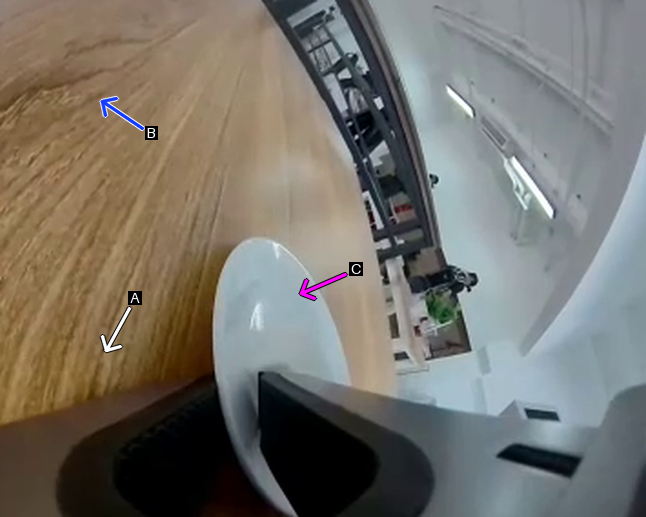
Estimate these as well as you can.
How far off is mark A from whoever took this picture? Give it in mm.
62 millimeters
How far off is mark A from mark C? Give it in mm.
112 millimeters
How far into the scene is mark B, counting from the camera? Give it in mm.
75 millimeters
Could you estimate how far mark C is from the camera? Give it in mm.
162 millimeters
